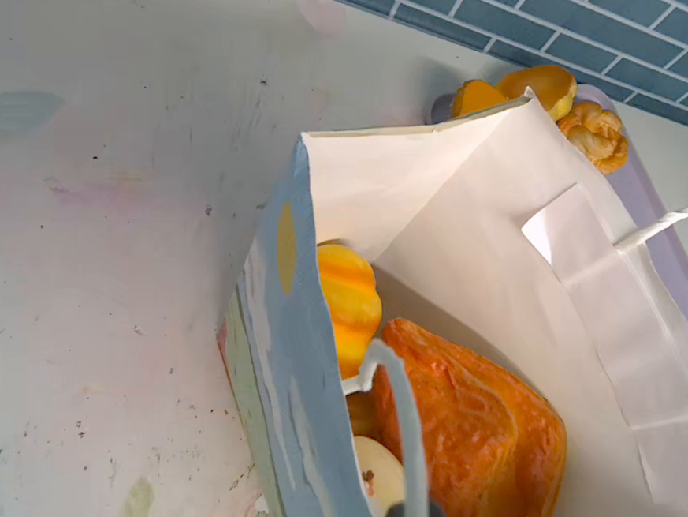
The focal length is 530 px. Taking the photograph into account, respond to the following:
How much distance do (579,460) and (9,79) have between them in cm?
47.4

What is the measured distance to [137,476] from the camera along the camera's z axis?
0.378 metres

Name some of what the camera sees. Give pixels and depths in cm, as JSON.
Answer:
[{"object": "orange-brown loaf", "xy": [481, 440], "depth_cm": 24.8}]

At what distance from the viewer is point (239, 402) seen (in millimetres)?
382

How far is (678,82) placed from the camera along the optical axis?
63.7cm

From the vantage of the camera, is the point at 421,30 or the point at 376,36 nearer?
the point at 376,36

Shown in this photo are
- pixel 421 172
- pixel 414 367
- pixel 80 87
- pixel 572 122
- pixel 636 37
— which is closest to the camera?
pixel 421 172

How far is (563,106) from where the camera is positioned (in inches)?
20.80

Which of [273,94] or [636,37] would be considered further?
[636,37]

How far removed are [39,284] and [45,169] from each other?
3.32 inches

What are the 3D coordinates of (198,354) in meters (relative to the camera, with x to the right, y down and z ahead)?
(-0.102, 0.063, 0.413)

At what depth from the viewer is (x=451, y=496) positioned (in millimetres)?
246

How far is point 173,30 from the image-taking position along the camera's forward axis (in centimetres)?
49.9

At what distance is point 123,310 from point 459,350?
0.257 m

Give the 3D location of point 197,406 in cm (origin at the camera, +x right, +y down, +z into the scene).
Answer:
(-9.9, 9.6, 40.1)

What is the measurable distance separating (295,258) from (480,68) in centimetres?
49.9

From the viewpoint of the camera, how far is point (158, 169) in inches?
17.74

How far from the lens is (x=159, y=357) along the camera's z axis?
1.329 feet
